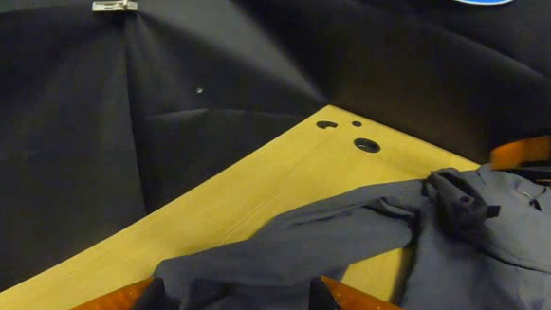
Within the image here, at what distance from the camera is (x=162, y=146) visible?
678 millimetres

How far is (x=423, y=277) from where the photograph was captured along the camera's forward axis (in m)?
0.290

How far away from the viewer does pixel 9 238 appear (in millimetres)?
466

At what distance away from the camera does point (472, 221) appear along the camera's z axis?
348 millimetres

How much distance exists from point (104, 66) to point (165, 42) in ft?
0.478

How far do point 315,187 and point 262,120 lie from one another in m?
0.332

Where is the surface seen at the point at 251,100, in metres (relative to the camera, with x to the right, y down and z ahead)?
(-0.054, -0.147, 0.702)

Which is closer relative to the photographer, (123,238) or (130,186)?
(123,238)

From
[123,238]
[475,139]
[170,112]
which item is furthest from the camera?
[170,112]

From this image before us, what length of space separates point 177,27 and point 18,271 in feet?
2.532

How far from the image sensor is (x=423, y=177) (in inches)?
19.44

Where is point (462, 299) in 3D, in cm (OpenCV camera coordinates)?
(21.9, 18.4, 26.1)

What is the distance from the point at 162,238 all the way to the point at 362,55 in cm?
51.9

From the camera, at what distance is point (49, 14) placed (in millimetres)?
400

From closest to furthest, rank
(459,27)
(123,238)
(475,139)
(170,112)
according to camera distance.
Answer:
1. (123,238)
2. (459,27)
3. (475,139)
4. (170,112)

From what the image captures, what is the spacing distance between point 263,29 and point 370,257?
0.564 meters

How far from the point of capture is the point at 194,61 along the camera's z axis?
631 mm

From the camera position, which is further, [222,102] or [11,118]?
[222,102]

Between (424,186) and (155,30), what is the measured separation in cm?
62.2

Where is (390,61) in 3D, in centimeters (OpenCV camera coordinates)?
(23.0, -20.6, 54.3)

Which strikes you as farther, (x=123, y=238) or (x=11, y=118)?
(x=11, y=118)

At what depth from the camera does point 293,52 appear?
64.9 cm

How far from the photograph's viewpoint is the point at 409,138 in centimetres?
62.5
